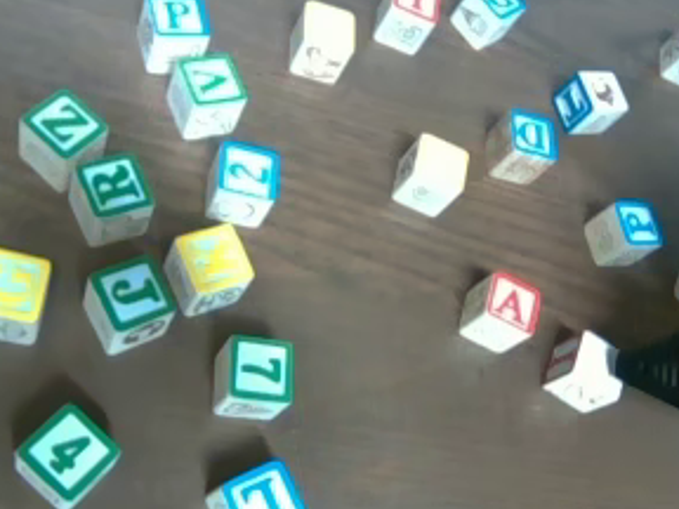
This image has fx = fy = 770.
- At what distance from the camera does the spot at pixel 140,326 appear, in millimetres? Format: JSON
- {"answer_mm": 334}
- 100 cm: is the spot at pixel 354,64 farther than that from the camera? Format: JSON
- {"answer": false}
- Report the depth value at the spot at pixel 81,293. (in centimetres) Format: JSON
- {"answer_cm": 35.8}
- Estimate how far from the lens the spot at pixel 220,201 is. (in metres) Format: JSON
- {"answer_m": 0.385}
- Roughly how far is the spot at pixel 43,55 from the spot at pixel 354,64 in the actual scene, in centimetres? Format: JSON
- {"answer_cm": 18.5}
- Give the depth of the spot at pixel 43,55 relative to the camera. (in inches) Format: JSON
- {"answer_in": 16.1}
